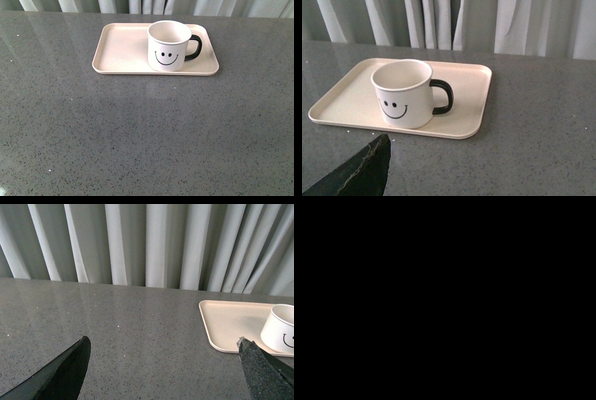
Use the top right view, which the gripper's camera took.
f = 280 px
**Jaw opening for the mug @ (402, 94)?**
105 mm.

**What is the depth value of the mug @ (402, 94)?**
401 mm.

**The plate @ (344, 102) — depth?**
517 mm.

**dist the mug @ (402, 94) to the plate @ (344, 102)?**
186 mm.

